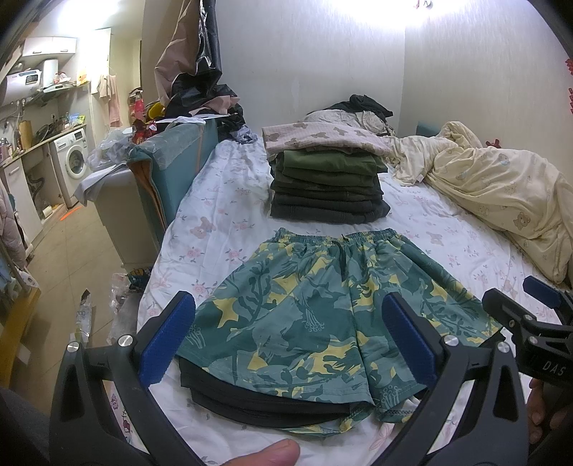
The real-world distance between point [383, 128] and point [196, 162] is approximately 130.9 centimeters.
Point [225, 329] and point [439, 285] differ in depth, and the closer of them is point [225, 329].
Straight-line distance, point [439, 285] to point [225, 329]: 40.4 centimeters.
